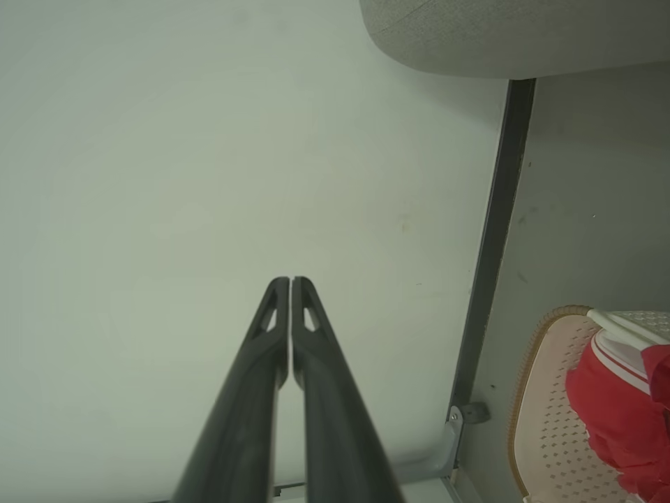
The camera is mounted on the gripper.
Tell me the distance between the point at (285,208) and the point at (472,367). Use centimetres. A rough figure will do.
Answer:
59
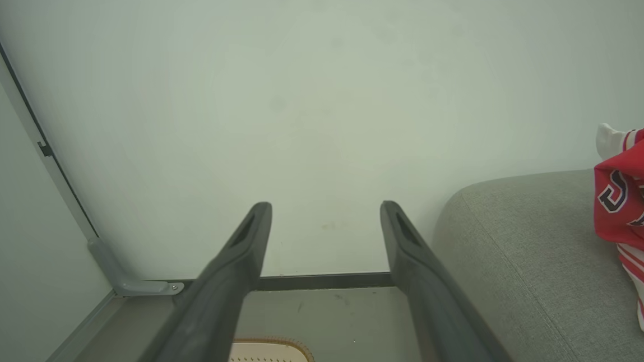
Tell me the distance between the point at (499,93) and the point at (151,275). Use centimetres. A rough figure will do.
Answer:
104
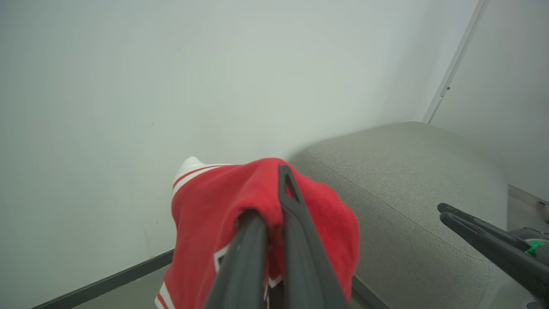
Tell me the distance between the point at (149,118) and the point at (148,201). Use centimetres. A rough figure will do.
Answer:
20
